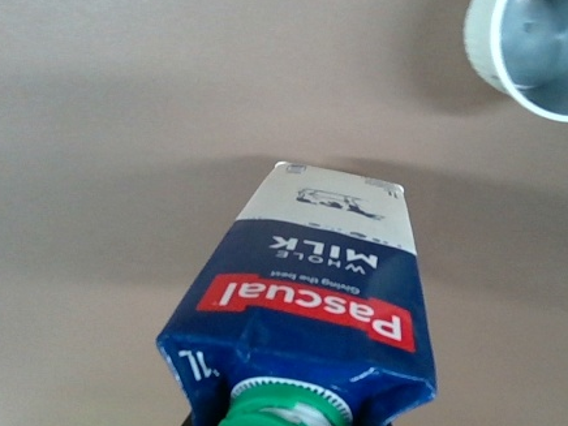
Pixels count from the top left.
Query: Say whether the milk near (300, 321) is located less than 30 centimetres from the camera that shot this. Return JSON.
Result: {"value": true}
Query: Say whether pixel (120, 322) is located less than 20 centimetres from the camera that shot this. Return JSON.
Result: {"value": false}
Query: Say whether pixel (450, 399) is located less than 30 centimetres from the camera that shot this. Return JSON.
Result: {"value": false}
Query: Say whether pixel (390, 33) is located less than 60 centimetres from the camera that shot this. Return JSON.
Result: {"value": true}
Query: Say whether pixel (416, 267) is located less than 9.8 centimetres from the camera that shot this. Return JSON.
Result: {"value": false}
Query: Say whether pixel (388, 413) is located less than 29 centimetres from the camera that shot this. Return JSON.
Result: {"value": true}
